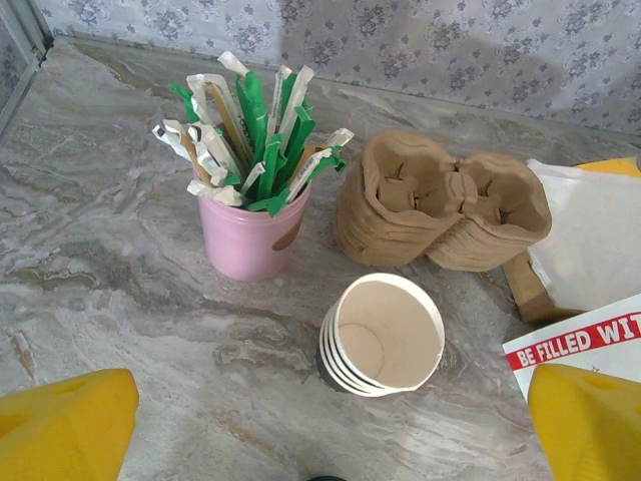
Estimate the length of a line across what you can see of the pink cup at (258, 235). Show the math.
Real size ≈ 10.2 cm
Edges: (204, 241), (298, 232)
Apparent size = √((298 − 204)² + (241 − 232)²) = 94 px
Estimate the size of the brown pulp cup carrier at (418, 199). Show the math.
Real size ≈ 22.5 cm
Edges: (339, 195), (547, 208)
Apparent size = √((547 − 339)² + (208 − 195)²) = 208 px
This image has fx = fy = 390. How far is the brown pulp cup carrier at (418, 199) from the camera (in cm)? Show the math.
Depth = focal length × real size / apparent size = 390 × 22.5 / 208 = 42.2 cm
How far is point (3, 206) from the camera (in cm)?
44.3
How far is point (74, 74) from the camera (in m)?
0.545
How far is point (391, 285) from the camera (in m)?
0.324
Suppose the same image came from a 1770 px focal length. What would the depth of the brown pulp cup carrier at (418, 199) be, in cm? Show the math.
Depth = focal length × real size / apparent size = 1770 × 22.5 / 208 = 191.5 cm
